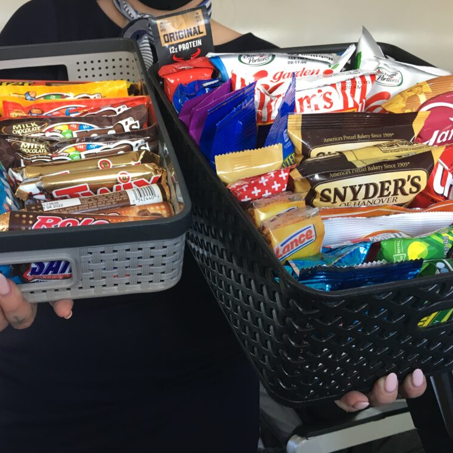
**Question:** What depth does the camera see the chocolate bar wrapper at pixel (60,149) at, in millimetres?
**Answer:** 601 millimetres

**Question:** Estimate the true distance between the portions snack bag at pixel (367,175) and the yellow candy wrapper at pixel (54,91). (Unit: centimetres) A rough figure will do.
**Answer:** 33 centimetres

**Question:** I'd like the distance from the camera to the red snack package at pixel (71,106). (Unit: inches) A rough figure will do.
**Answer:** 25 inches

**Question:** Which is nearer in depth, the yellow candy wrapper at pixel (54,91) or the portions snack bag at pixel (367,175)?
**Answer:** The portions snack bag

